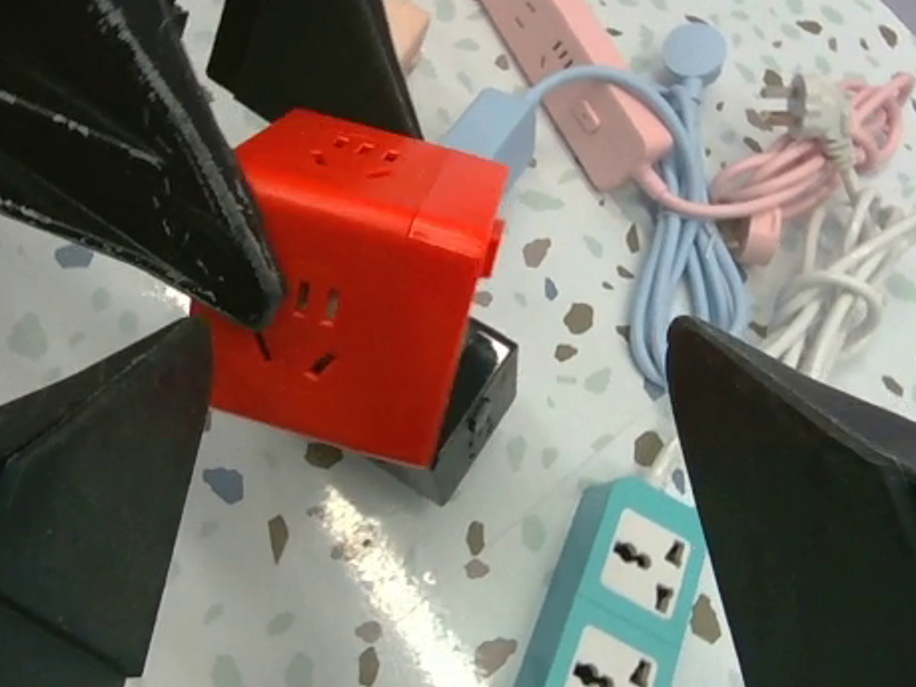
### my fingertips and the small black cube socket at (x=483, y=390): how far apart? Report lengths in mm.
143

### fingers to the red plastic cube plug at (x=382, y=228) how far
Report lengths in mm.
24

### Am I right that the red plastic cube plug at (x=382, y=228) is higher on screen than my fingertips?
yes

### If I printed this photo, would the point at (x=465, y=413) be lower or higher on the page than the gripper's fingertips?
lower

